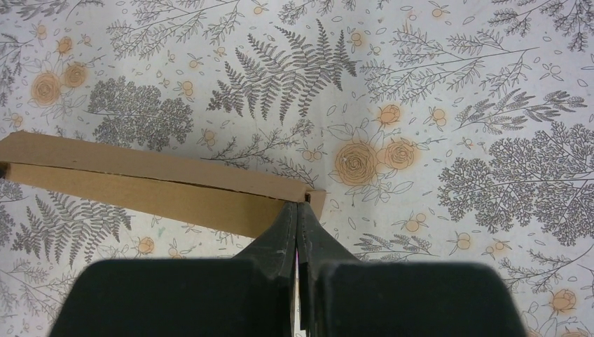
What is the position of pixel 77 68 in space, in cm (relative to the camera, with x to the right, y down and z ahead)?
(-25.7, -11.9, 34.5)

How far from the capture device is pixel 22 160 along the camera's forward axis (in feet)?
0.609

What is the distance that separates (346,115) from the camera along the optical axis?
29.6cm

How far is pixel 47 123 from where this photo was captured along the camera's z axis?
0.349 meters

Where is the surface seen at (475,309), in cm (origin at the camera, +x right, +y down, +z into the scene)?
(1.8, 1.4, 3.0)

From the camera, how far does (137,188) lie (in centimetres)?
17.7

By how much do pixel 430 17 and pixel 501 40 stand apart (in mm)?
68

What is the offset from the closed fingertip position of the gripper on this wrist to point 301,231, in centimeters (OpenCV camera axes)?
(0.1, 0.2, -4.5)

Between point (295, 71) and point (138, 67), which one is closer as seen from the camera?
point (295, 71)

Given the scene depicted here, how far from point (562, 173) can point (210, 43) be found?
359 millimetres

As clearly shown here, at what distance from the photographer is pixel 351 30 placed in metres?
0.298

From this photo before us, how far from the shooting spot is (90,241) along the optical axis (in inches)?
13.16

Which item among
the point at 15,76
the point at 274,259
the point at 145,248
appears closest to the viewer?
the point at 274,259

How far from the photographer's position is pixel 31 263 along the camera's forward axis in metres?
0.345

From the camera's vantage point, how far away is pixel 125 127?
33.3cm

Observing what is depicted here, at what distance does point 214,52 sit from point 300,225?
0.271 m

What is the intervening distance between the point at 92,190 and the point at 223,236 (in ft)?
0.479

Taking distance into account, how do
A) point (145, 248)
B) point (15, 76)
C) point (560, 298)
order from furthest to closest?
1. point (15, 76)
2. point (145, 248)
3. point (560, 298)

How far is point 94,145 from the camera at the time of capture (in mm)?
197

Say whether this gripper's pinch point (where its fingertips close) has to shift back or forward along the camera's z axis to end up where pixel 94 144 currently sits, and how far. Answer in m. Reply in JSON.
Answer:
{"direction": "forward", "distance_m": 0.049}

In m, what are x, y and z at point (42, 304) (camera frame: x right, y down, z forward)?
(-0.293, 0.150, 0.341)

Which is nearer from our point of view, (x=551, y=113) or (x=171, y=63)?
(x=551, y=113)

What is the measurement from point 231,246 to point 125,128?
0.177 m

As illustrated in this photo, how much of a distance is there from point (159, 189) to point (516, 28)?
1.081ft

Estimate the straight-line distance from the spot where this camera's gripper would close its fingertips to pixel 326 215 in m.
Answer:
0.150

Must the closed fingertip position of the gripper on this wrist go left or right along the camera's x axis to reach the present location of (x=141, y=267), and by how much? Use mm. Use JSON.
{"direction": "left", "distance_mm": 17}

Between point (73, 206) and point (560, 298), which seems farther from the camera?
point (73, 206)
